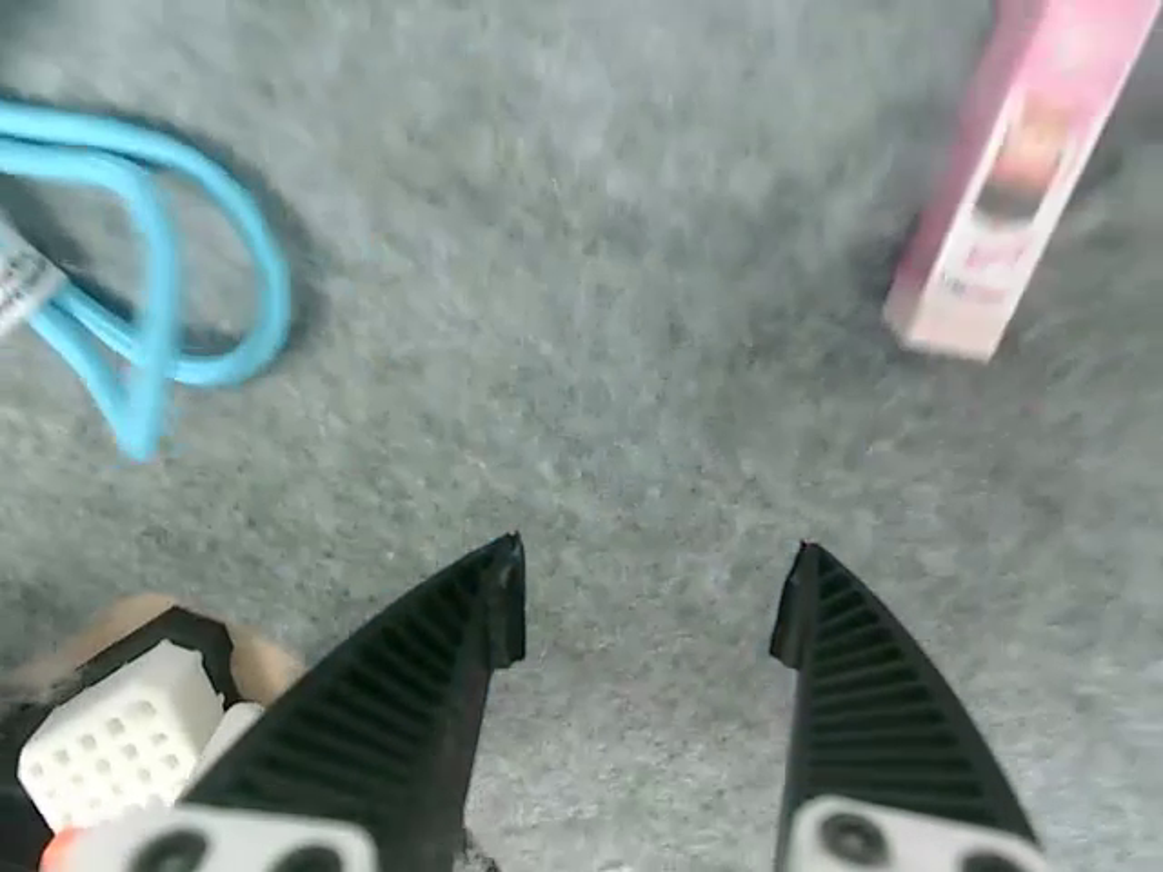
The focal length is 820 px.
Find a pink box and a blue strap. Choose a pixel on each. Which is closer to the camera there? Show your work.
Pink box: pixel (1056, 68), depth ≈ 12.5 cm
Blue strap: pixel (46, 144), depth ≈ 15.0 cm
Compare the depths: 12.5 < 15.0
Closer to the camera: pink box
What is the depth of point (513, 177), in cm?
14.8
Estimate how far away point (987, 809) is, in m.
0.08
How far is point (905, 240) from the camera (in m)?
0.15
